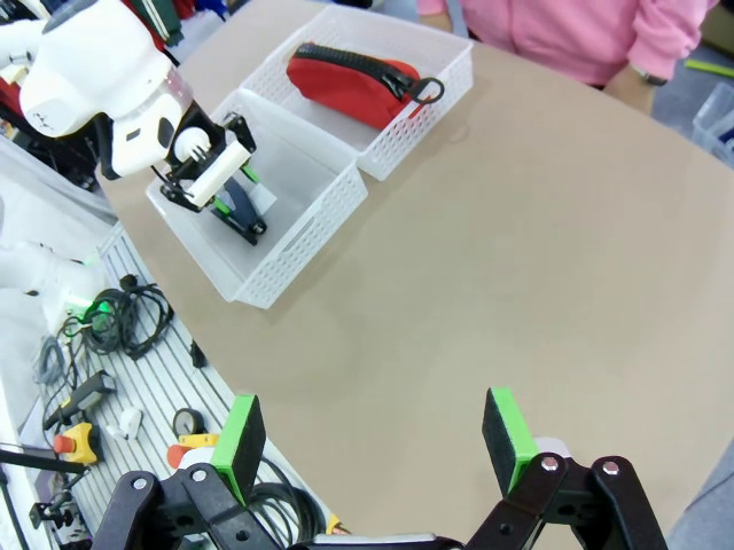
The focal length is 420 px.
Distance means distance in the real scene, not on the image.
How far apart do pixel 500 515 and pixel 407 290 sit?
0.372 m

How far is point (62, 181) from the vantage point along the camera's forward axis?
1772 mm

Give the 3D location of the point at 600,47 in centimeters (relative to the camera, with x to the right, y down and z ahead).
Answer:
(34.5, -34.8, 47.8)

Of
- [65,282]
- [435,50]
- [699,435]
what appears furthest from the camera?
[65,282]

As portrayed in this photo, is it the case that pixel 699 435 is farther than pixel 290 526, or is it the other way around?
pixel 290 526

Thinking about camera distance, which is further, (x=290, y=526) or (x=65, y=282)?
(x=65, y=282)

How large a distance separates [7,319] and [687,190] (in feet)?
7.777

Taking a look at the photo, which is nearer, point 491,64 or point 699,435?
point 699,435

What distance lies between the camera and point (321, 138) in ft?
1.553

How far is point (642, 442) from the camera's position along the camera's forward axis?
12.23 inches

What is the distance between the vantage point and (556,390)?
1.180 ft

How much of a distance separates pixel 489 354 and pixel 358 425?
15.2cm

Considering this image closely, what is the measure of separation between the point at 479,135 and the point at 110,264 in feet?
2.852

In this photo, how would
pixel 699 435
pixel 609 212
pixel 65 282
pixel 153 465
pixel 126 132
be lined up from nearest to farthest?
pixel 699 435
pixel 126 132
pixel 609 212
pixel 153 465
pixel 65 282

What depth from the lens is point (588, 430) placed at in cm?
33.5

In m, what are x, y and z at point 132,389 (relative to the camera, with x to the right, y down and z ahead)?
(-0.469, 0.213, 0.724)

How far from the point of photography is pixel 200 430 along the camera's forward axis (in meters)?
0.628

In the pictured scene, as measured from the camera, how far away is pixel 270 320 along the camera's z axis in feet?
1.628

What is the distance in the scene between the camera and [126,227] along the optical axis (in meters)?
0.678

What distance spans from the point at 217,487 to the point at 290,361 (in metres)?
0.384

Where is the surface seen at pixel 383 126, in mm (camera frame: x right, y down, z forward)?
(21, -203, 516)

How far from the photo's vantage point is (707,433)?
0.285 metres

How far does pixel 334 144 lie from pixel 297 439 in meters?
0.336
